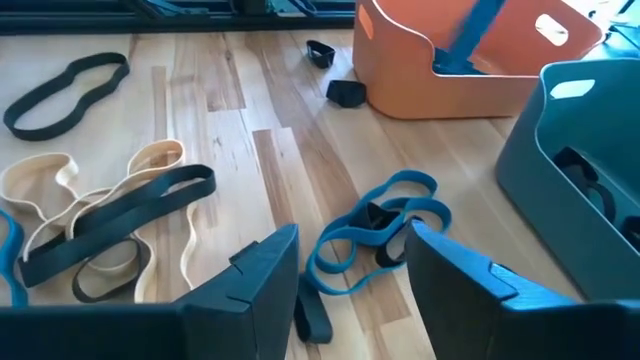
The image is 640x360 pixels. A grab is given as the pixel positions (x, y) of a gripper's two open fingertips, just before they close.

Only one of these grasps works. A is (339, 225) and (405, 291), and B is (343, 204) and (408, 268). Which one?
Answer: B

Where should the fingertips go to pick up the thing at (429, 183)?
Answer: [[335, 213], [398, 276]]

